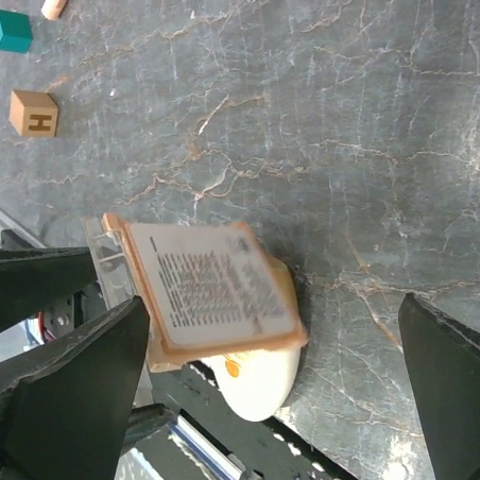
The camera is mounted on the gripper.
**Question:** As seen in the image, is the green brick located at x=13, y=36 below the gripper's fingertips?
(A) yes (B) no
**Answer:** B

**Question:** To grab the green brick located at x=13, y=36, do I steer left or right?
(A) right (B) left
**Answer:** B

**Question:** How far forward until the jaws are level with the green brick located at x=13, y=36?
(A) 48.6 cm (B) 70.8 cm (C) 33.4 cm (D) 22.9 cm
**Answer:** C

